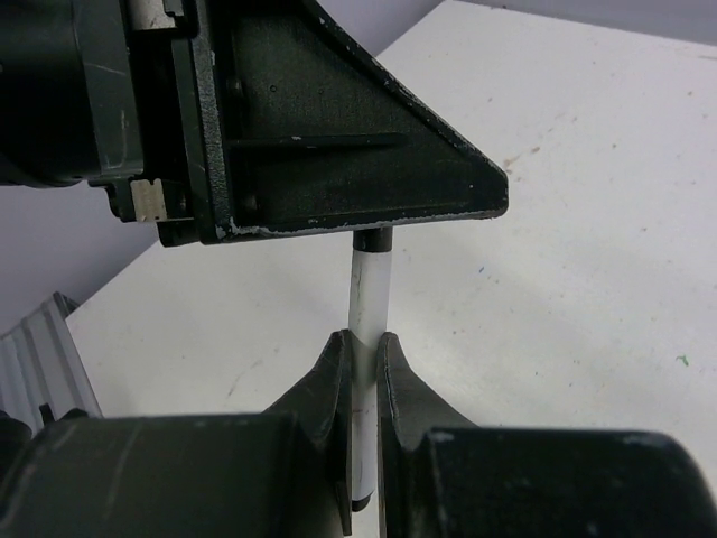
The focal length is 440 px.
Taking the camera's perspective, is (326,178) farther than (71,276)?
No

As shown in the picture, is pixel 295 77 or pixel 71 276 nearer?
pixel 295 77

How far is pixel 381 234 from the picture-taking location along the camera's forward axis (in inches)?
5.08

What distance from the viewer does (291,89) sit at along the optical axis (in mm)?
113

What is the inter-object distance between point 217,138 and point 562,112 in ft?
1.50

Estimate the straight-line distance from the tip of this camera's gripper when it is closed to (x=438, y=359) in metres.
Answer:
0.22

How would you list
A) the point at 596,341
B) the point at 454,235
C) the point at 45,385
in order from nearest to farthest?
the point at 596,341, the point at 454,235, the point at 45,385

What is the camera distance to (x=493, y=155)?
0.46 m

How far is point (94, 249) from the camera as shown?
56.1cm

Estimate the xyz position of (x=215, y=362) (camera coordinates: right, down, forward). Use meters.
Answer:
(-0.147, 0.084, 0.426)

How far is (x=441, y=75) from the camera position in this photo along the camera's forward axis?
56.2 cm

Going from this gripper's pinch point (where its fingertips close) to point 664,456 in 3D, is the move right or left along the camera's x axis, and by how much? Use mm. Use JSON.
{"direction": "right", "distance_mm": 24}

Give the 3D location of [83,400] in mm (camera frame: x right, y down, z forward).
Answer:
(-293, 129, 450)

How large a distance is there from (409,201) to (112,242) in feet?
1.86

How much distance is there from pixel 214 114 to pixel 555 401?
11.75 inches

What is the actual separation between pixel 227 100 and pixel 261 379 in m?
0.33

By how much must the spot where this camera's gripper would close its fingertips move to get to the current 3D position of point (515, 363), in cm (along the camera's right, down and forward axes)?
(11.4, 4.9, 18.5)

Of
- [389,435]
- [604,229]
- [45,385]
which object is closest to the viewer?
[389,435]

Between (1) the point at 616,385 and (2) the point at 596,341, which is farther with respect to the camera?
(2) the point at 596,341

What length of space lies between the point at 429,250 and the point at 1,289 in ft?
1.66

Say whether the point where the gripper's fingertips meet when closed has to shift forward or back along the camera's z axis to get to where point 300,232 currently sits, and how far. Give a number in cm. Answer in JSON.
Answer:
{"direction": "back", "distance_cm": 3.5}

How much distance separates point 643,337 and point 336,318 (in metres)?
0.25

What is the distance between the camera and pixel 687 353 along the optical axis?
0.30 metres

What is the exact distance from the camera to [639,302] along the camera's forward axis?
13.03 inches

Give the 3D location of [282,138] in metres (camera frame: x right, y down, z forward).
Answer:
(-0.021, -0.034, 0.110)

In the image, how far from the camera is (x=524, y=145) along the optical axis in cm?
45.3

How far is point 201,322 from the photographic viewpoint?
0.46 metres
